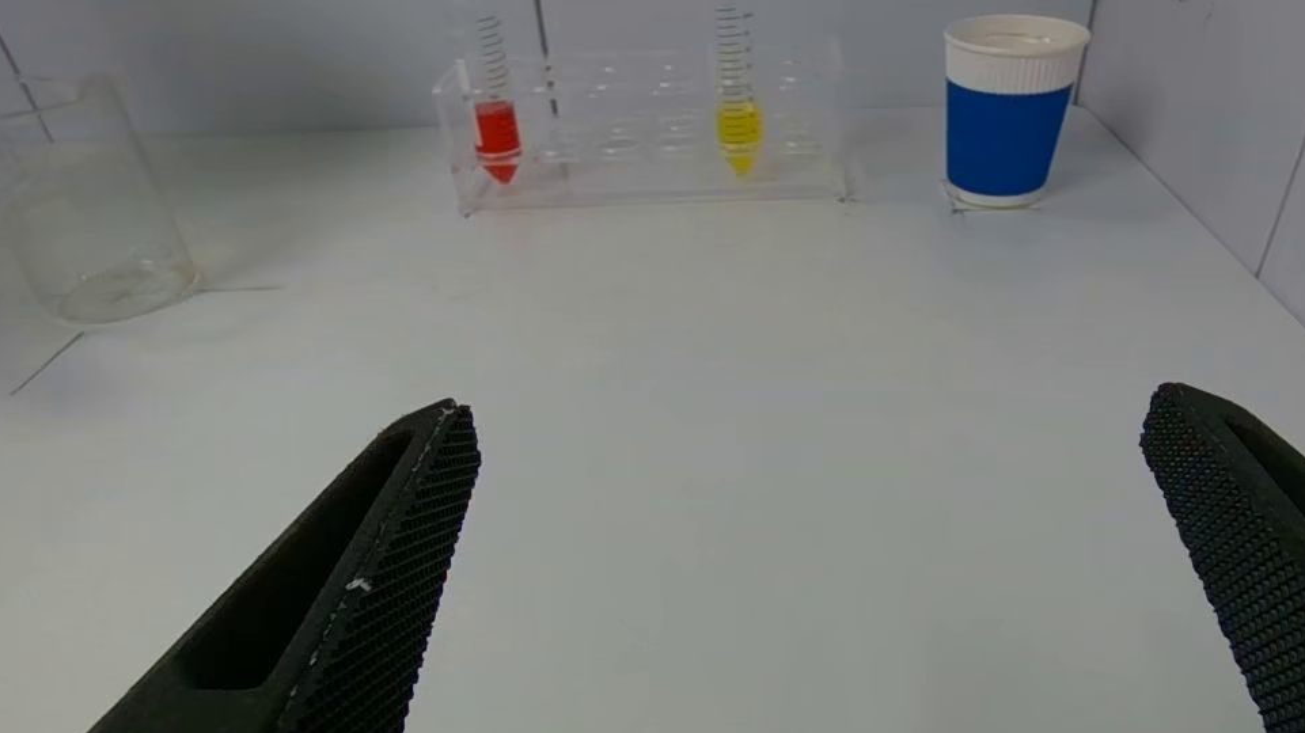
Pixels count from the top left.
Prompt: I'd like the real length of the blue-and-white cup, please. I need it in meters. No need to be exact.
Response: Around 0.11 meters.

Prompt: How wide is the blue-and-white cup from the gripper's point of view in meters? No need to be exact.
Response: Around 0.06 meters.

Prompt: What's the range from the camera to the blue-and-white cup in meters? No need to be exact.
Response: Around 0.45 meters.

